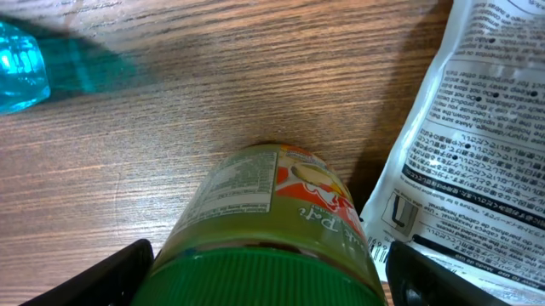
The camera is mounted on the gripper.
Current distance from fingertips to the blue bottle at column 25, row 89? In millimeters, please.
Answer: 101
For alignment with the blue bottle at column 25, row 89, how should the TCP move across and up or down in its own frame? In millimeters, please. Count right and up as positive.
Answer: -84, 51
